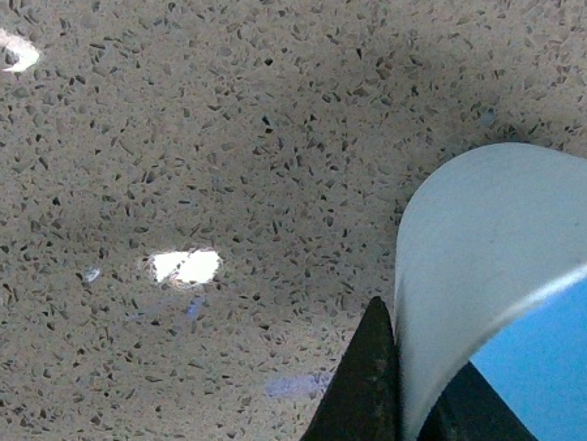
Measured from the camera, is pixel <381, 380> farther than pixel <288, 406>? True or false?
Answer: false
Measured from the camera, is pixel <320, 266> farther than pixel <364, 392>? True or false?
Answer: true
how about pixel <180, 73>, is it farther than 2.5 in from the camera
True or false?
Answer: true
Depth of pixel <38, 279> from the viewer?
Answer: Roughly 5.8 in from the viewpoint.
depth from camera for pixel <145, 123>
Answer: 5.6 in from the camera.
